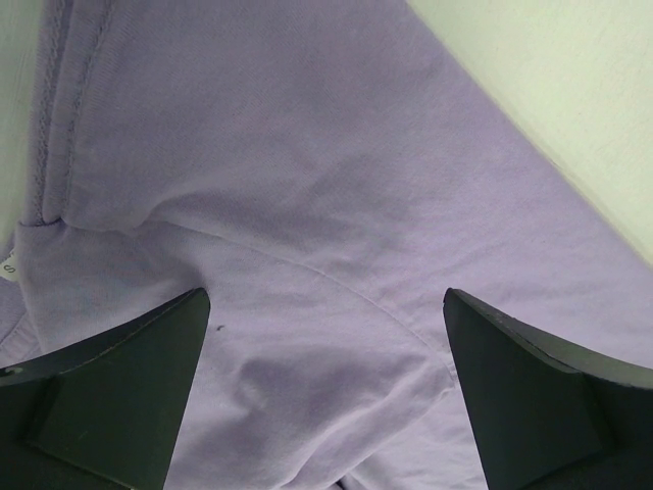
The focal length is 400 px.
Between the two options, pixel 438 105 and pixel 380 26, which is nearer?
pixel 380 26

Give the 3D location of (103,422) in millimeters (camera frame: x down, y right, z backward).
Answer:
(35, -46, -82)

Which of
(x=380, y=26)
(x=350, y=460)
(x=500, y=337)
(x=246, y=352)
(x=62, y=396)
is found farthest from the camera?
(x=350, y=460)

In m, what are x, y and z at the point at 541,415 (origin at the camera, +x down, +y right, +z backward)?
(0.034, 0.044, -0.082)

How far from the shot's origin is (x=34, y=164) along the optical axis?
0.378ft

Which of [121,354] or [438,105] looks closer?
[121,354]

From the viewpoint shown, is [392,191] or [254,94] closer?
[254,94]

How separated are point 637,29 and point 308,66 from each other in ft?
0.428

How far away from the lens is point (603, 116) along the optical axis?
0.170m

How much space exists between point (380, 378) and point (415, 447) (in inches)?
3.78

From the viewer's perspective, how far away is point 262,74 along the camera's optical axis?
12.3cm

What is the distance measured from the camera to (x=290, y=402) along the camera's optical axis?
20.6 cm

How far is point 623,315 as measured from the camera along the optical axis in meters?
0.268

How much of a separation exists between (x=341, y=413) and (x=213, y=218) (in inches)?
5.32

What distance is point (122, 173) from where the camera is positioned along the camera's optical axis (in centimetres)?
12.4

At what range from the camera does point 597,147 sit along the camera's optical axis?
0.179 meters

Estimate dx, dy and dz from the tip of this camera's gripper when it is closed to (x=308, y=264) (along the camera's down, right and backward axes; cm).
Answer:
(-1.2, -0.7, -1.8)

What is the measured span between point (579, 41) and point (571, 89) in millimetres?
18

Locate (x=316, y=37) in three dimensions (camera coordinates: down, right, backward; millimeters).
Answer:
(-65, -4, -121)

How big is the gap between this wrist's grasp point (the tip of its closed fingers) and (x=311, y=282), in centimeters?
2.4

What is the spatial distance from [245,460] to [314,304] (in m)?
0.095

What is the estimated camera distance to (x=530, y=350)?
88mm

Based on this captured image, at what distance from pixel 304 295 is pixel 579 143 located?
0.453ft

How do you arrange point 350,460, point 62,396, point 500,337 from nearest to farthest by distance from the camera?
point 62,396 < point 500,337 < point 350,460

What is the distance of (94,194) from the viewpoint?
125mm

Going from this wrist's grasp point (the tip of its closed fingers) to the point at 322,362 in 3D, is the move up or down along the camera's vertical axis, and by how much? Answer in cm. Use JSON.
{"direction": "down", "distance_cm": 3.9}

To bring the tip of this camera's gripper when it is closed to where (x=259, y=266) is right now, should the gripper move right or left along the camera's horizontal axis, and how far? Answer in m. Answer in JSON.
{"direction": "left", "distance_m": 0.026}
